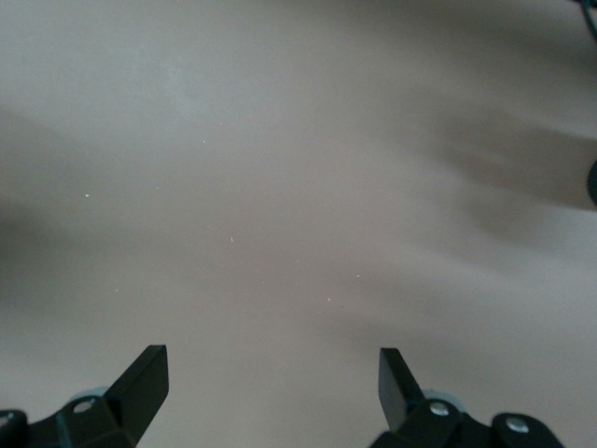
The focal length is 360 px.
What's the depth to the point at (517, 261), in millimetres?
522 millimeters.

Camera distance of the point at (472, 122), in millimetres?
495 millimeters.

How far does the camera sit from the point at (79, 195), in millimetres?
526 millimeters.

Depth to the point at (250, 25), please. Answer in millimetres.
485 millimeters.

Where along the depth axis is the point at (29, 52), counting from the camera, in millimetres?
498 millimeters.

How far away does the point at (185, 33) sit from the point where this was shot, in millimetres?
489 millimeters.

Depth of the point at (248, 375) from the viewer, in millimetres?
561 millimeters.

